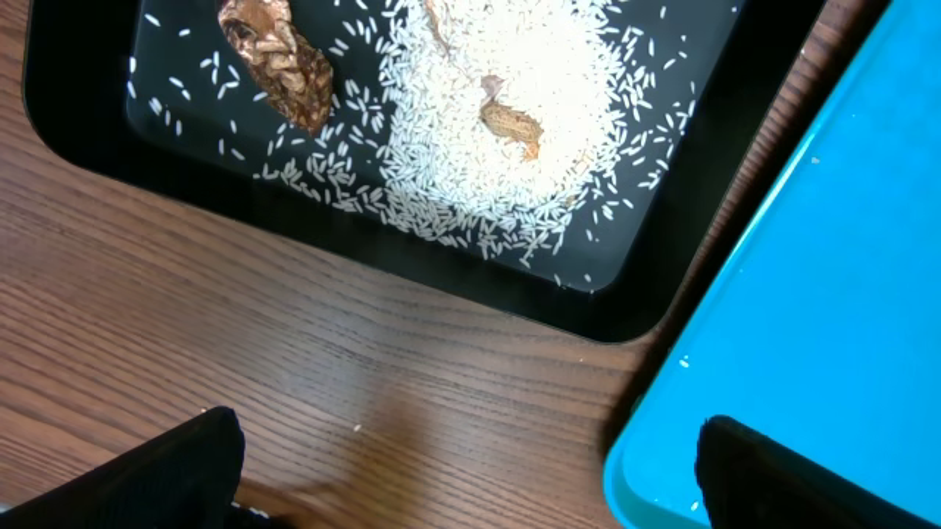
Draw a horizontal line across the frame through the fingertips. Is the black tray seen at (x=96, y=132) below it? No.
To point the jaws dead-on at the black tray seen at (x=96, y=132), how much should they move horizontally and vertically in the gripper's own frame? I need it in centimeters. Go 15.9 centimeters left and 3.5 centimeters up.
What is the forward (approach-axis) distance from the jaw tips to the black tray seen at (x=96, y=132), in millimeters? The black tray seen at (x=96, y=132): 134 millimeters.
